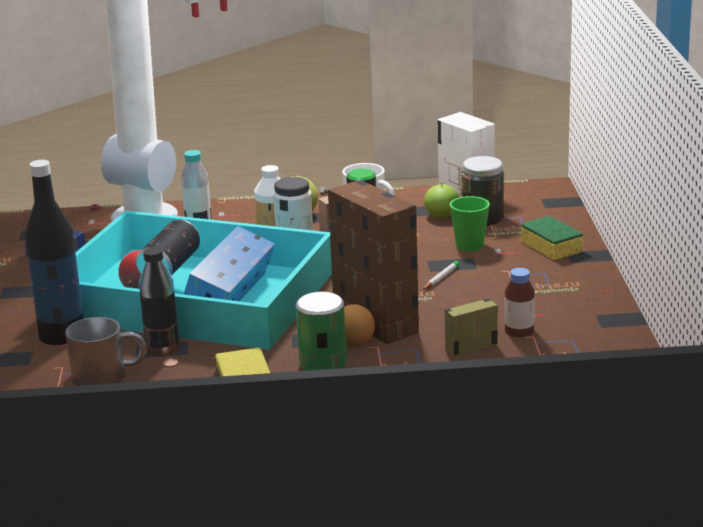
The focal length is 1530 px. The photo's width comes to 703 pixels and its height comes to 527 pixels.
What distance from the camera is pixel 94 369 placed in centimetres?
231.8

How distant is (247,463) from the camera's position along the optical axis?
200.2 cm

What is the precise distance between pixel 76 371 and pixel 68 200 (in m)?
2.752

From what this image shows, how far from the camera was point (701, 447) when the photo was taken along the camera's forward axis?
2038 mm

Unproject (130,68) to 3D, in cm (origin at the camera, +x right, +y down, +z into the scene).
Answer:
(-39.4, -34.8, 271.9)

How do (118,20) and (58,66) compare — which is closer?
(118,20)

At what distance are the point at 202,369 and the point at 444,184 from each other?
71.5cm

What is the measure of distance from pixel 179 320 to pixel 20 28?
345.4 cm

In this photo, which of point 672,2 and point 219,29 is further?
point 219,29

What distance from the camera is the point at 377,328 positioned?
2437 mm

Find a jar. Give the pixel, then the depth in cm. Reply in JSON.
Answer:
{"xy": [293, 203], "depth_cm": 270.3}

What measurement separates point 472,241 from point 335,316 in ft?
1.641

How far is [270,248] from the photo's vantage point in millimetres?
2631

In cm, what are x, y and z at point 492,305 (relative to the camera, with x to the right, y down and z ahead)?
(22.0, 6.6, 238.1)

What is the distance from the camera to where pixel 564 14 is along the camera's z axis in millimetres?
5821

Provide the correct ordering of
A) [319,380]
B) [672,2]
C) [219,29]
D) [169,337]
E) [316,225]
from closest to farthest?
1. [319,380]
2. [169,337]
3. [316,225]
4. [672,2]
5. [219,29]

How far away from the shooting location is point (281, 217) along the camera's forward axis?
2.721 m

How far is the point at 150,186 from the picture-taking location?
2.783m

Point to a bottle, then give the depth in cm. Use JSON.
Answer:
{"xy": [195, 187], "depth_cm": 282.1}
